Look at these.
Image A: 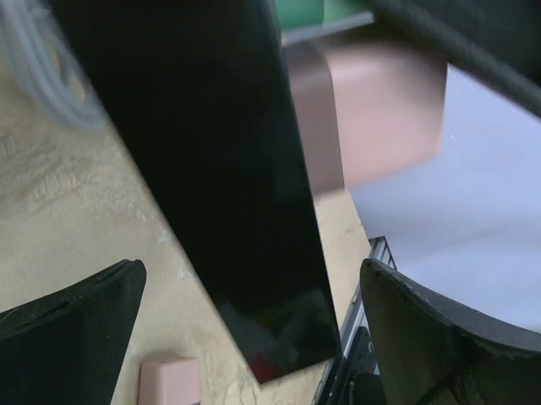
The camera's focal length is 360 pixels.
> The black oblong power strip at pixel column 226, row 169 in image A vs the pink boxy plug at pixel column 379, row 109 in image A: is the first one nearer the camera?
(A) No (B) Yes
(B)
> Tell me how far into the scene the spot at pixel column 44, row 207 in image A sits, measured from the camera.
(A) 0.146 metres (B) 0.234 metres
(B)
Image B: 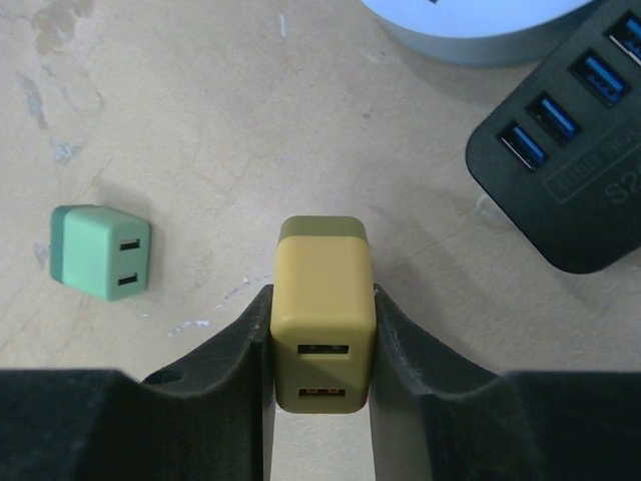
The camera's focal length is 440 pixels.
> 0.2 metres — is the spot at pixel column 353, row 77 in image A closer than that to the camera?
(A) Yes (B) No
(A)
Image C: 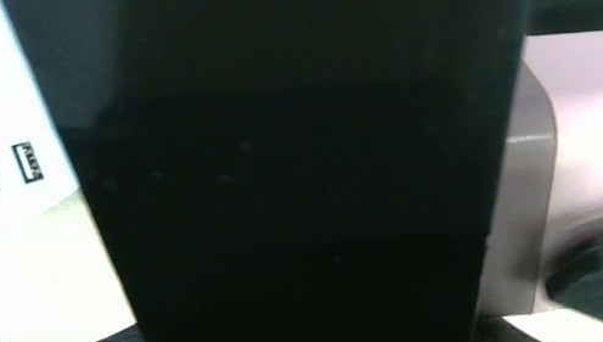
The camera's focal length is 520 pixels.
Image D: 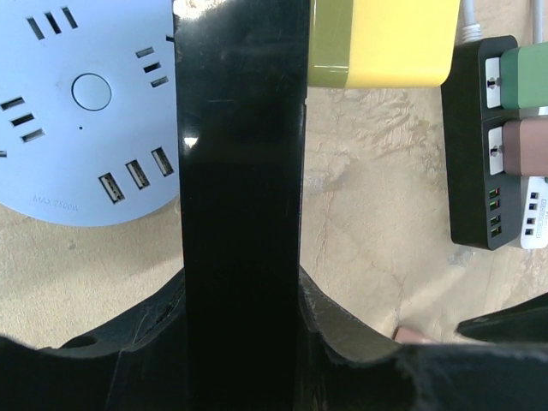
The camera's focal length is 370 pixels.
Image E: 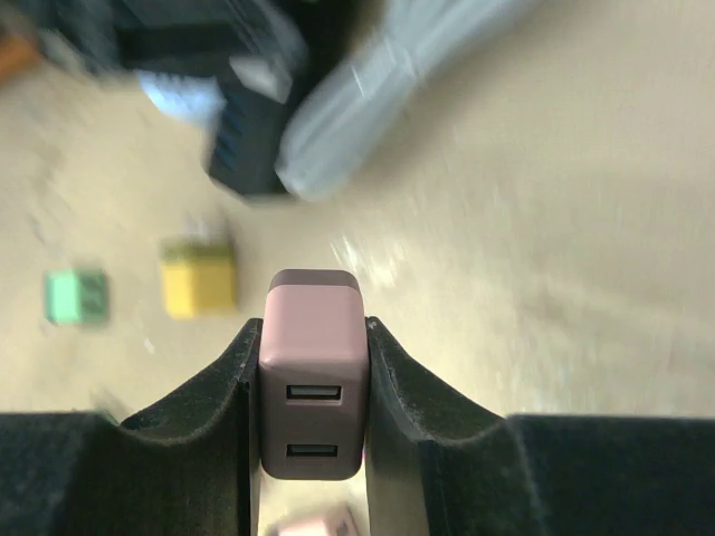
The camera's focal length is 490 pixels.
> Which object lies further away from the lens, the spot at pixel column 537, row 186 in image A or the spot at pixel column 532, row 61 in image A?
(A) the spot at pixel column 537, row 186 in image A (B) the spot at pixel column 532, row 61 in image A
(A)
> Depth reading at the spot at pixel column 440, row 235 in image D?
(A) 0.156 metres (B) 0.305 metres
(B)
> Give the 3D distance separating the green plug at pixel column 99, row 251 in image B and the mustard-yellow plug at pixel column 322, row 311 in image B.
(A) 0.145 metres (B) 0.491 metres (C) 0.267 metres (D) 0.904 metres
(A)
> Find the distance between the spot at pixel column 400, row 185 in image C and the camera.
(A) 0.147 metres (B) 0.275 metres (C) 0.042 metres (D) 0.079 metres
(C)
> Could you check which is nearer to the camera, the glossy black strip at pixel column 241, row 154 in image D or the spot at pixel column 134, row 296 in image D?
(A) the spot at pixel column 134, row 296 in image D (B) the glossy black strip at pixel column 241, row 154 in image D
(B)
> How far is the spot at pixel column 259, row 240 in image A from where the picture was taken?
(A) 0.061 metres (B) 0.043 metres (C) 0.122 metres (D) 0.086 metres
(D)
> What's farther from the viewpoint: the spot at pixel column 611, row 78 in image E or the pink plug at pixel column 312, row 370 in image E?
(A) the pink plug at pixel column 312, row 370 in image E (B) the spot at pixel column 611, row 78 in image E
(B)
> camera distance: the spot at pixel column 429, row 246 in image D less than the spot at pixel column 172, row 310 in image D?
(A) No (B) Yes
(A)
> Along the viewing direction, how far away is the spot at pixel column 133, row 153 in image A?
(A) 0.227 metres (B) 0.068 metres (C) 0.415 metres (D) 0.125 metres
(B)
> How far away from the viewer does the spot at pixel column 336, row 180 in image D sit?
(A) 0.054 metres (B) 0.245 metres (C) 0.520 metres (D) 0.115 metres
(B)
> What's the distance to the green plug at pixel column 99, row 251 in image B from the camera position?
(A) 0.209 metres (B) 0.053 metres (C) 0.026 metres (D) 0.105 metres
(A)
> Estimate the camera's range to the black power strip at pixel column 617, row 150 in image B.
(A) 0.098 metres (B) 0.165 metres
(A)
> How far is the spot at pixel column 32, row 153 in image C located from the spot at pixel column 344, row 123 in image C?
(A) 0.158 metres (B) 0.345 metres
(A)
